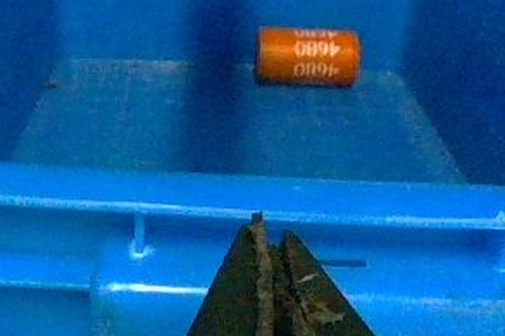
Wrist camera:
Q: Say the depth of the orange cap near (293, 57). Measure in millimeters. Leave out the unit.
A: 537
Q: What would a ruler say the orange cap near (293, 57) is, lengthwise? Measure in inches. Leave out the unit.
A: 3.1
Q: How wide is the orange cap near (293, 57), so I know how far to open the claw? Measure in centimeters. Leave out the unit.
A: 4.2
